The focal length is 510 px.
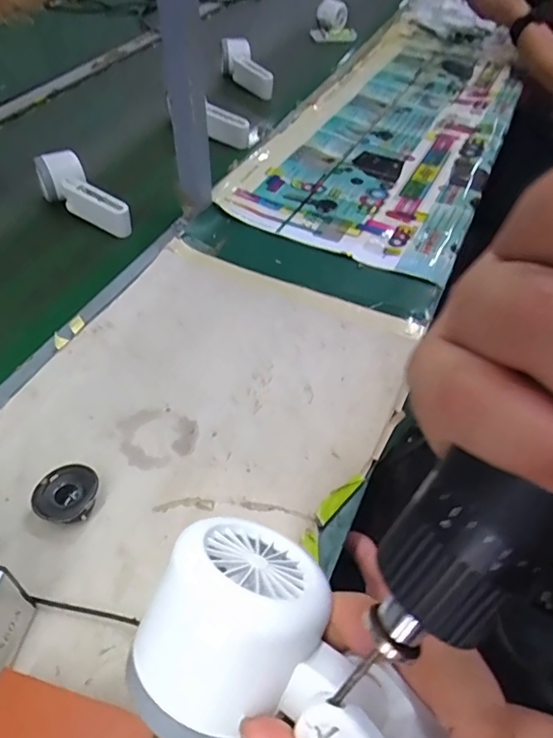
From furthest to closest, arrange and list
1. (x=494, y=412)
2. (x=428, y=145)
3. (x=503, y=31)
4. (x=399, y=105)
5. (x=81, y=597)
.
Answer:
(x=503, y=31) > (x=399, y=105) > (x=428, y=145) > (x=81, y=597) > (x=494, y=412)

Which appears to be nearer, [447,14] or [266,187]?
[266,187]

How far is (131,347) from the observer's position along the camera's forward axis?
541mm

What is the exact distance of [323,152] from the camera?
0.863 m

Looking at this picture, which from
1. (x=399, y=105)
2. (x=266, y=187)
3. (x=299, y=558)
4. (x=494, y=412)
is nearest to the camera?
(x=494, y=412)

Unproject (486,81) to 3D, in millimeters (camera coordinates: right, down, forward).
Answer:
(464, -636, 1139)

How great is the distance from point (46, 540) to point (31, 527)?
1.8 centimetres

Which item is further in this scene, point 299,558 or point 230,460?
point 230,460

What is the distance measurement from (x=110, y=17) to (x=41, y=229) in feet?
3.352

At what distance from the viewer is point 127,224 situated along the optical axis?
2.236 ft

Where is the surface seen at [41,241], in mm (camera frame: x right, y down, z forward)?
(-325, -177, 714)

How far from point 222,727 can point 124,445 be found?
33.5cm

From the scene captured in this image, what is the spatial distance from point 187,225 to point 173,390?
280 mm

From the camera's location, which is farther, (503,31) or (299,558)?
(503,31)

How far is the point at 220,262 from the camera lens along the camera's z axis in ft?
2.117

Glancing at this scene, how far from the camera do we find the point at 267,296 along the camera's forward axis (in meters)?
0.600

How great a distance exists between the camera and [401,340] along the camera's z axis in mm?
554

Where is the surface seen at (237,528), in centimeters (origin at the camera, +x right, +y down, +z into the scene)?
(-1.4, 5.9, 19.0)

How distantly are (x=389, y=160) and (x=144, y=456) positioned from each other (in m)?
0.650

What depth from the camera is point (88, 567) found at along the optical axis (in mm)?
392

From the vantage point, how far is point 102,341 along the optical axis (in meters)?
0.543

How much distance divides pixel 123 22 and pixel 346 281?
123.0 cm

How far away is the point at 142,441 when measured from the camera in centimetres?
46.5
